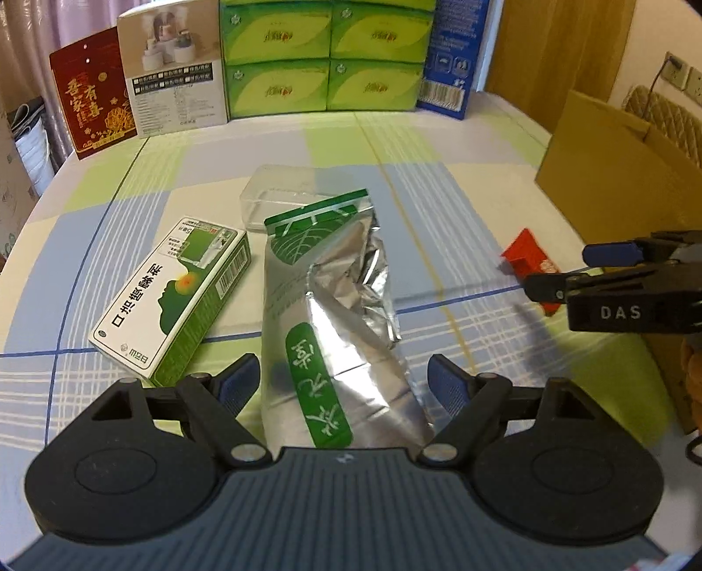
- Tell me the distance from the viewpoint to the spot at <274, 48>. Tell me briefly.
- Seen from the camera, the spot at <274, 48> lies at a depth of 31.8cm.
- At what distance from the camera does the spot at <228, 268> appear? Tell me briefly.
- The spot at <228, 268> has a depth from the camera of 19.9cm.
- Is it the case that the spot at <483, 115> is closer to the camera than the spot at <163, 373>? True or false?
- false
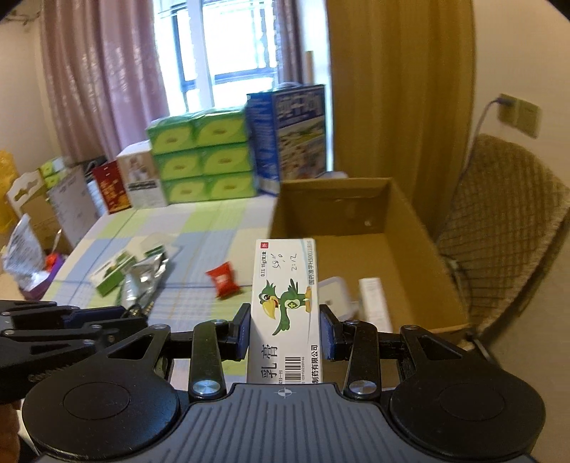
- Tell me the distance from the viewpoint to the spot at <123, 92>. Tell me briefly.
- Seen from the camera, the spot at <123, 92> lies at a depth of 124.5cm.
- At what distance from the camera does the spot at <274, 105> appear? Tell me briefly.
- The spot at <274, 105> has a depth from the camera of 54.5cm.
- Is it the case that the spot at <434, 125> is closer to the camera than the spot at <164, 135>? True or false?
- false
